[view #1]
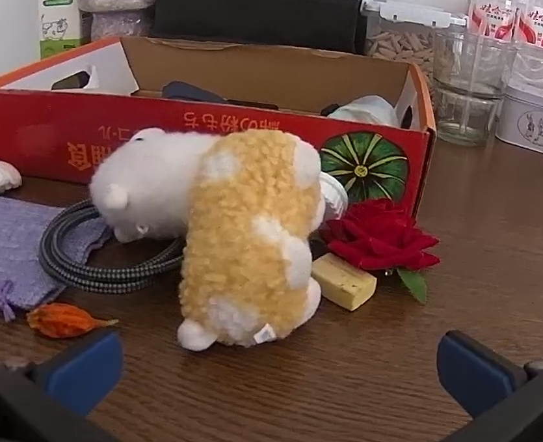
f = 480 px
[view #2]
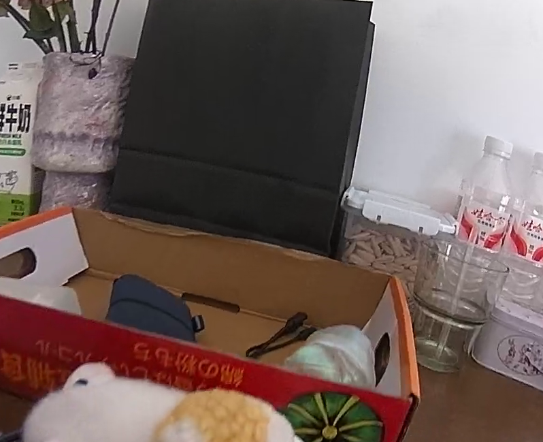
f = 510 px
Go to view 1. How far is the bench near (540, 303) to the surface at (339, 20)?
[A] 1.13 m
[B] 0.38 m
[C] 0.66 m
[B] 0.38 m
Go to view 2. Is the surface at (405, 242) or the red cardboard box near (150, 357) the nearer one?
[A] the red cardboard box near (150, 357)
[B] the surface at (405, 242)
[A] the red cardboard box near (150, 357)
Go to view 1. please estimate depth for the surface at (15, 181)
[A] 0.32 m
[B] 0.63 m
[A] 0.32 m
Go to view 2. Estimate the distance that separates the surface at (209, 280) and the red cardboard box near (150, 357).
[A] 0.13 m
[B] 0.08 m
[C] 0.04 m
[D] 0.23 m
[D] 0.23 m
